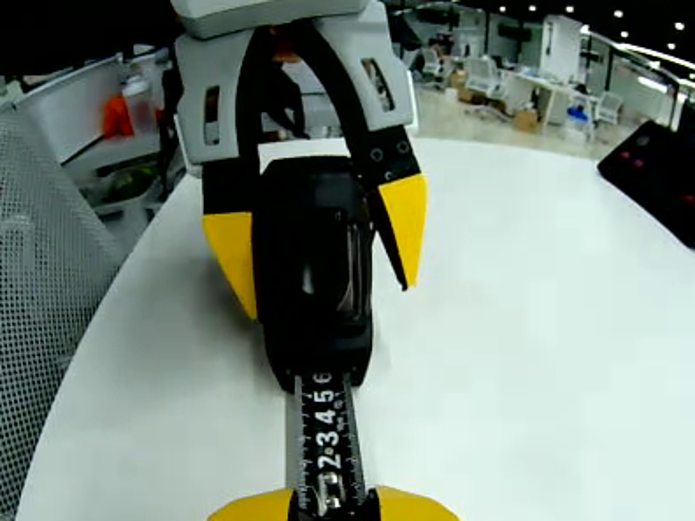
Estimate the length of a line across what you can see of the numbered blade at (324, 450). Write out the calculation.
Real size ≈ 2.2 cm
Edge pixels: (296, 451), (358, 450)
Size in the image = √((358 - 296)² + (451 - 450)²) = 62 px
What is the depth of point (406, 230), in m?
0.154
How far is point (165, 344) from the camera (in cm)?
19.0
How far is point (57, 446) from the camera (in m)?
0.135
